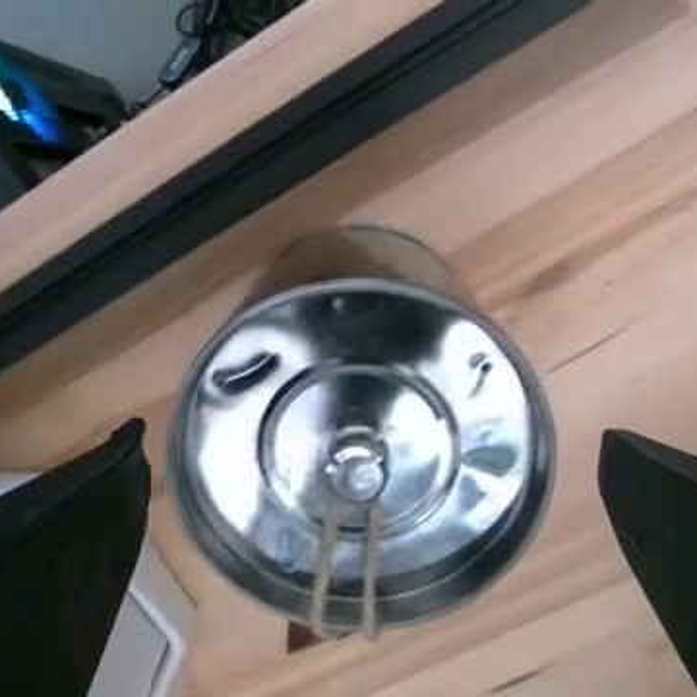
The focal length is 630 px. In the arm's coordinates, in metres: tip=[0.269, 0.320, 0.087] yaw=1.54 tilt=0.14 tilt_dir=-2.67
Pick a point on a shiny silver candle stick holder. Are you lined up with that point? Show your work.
Shiny silver candle stick holder: at (361, 455)
Going straight down, the gripper lands at: (383, 449)
Error right in the image ≈ -0.004 m
Error up in the image ≈ -0.001 m
Image right, in the arm's axes = (cos(yaw), sin(yaw)) = (cos(1.54), sin(1.54)) = (0.031, 1.000)
Image up, in the arm's axes = (-sin(yaw), cos(yaw)) = (-1.000, 0.031)
Move = error right × image right + error up × image up = -0.004 × (0.031, 1.000) + (-0.001) × (-1.000, 0.031) = (0.001, -0.004) m
Target = tip + move = (0.269, 0.320) + (0.001, -0.004) = (0.270, 0.316) m
Length of the move = √(0.001² + (-0.004)²) = 0.004 m
Lined up (within 0.02 m)? 0.004 < 0.02, so yes
